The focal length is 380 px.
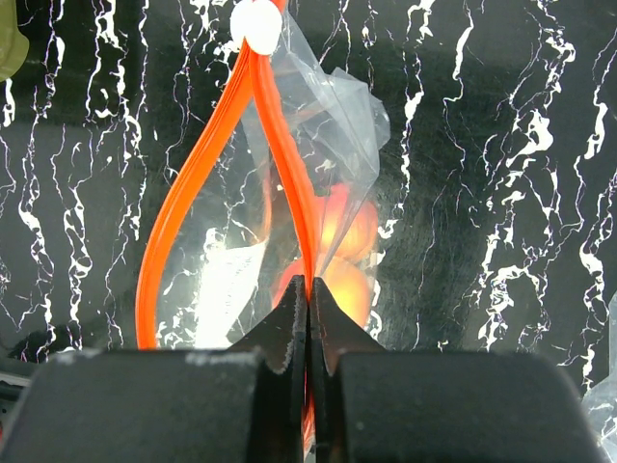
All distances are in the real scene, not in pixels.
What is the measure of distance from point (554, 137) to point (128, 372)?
427 mm

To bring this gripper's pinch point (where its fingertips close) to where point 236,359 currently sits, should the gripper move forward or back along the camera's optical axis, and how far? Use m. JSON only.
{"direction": "back", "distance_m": 0.114}

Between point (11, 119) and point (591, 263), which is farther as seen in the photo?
point (11, 119)

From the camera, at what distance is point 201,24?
1.227 feet

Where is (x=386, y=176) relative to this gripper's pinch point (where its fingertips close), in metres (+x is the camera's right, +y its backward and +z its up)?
(0.076, -0.232, 0.079)

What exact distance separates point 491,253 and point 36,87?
0.510 m

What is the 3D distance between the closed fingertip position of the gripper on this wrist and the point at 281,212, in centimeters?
24.6

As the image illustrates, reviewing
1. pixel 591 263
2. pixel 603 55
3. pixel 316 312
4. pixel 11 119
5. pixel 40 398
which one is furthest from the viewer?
pixel 11 119

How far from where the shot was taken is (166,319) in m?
0.428

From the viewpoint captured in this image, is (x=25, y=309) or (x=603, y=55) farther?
(x=25, y=309)

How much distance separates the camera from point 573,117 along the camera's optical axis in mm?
357

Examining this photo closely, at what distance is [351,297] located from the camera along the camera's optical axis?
1.309 feet

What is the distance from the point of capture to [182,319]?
42.6cm

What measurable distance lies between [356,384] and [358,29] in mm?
394

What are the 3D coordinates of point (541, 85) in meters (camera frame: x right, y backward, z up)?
(0.218, -0.355, 0.143)

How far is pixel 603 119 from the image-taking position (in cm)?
35.5

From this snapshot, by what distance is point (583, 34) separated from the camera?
0.345 m

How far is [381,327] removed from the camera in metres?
0.407

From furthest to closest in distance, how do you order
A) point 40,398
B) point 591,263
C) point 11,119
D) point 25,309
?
point 25,309
point 11,119
point 591,263
point 40,398

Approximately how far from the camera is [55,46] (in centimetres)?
39.0

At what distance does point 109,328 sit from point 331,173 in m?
0.312

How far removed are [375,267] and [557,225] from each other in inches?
7.31

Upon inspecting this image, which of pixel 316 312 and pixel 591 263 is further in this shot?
pixel 591 263

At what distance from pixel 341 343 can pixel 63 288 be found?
1.507 feet

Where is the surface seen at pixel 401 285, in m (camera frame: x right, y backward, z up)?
(0.094, -0.397, -0.052)

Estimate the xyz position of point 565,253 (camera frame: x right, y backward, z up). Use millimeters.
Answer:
(255, -377, -18)

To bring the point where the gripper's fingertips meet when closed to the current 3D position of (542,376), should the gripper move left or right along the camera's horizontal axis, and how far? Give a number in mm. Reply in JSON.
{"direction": "right", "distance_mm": 22}
